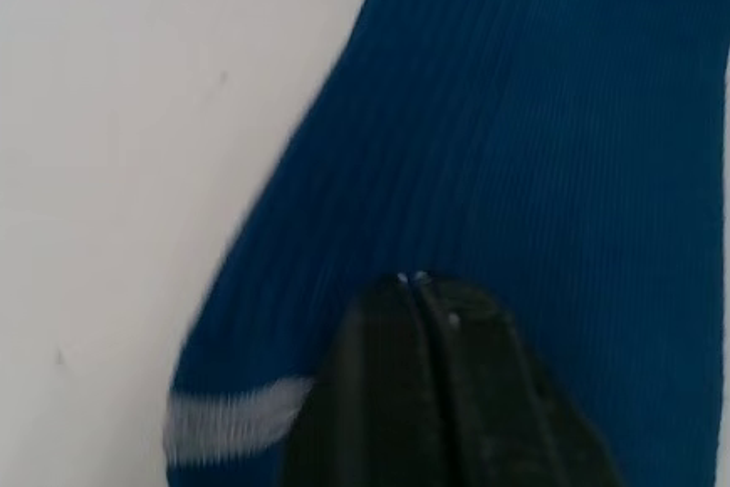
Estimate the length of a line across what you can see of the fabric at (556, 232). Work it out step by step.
Real span ≈ 7.6 cm
Edges: (261, 196), (722, 253)
Apparent span = √((722 − 261)² + (253 − 196)²) = 465 px
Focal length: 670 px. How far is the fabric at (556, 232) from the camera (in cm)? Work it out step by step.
Depth = focal length × real span / apparent span = 670 × 7.6 / 465 = 11.0 cm
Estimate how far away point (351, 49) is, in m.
0.14
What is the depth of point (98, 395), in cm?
10.0
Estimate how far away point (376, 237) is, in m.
0.11
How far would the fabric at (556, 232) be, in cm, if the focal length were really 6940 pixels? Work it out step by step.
Depth = focal length × real span / apparent span = 6940 × 7.6 / 465 = 113.4 cm
